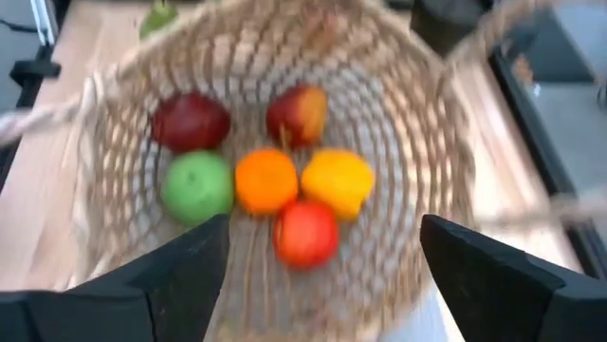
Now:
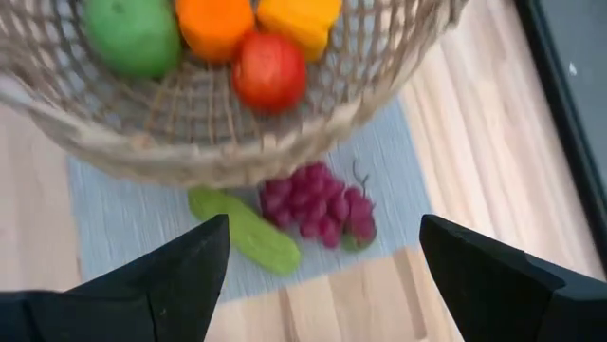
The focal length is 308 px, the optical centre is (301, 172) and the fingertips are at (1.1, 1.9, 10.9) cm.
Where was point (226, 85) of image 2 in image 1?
[266, 234]
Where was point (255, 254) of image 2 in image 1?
out of view
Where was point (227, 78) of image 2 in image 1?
[268, 228]
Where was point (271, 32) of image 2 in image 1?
[311, 200]
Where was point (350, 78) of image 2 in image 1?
[379, 241]
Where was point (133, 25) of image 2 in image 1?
[199, 191]
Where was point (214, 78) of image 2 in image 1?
[257, 226]
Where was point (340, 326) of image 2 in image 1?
out of view
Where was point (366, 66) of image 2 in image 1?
[394, 233]
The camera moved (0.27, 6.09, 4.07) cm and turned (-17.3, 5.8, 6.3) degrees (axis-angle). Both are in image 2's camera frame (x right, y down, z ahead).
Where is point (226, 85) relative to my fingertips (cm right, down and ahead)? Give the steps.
Same point in image 1: (266, 234)
Lens distortion: small
Without the rotation = (266, 234) rotated by (17.3, -5.8, -6.3) degrees = (237, 146)
Parallax in y = 146 - 85 = 61 px
Pixels from centre = 146 - 172 = -26 px
Depth = (focal length * move down - pixels from centre * move ahead) / parallax = (308 * 6.09 - (-26) * 4.07) / 61 = (1875.72 - (-105.82)) / 61 = 1981.54 / 61 = 32.5 cm
Right of the camera = (x - centre x) * depth / focal length = (226 - 301) * 32.5 / 308 = -7.9 cm
Down from the camera = (y - centre y) * depth / focal length = (85 - 172) * 32.5 / 308 = -9.2 cm
From the fingertips = (right, down, depth) - fingertips = (-7.9, -9.2, 32.5) - (1.1, 1.9, 10.9) = (-9.0, -11.1, 21.6) cm
Between the fingers? no
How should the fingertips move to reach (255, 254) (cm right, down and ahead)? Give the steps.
Same point in image 1: out of view, so can't triangulate
Depth ~ 27.3 cm
Right of the camera = (x - centre x) * depth / focal length = (255 - 301) * 27.3 / 308 = -4.1 cm
Down from the camera = (y - centre y) * depth / focal length = (254 - 172) * 27.3 / 308 = 7.3 cm
From the fingertips = (right, down, depth) - fingertips = (-4.1, 7.3, 27.3) - (1.1, 1.9, 10.9) = (-5.2, 5.4, 16.4) cm
Between the fingers? no
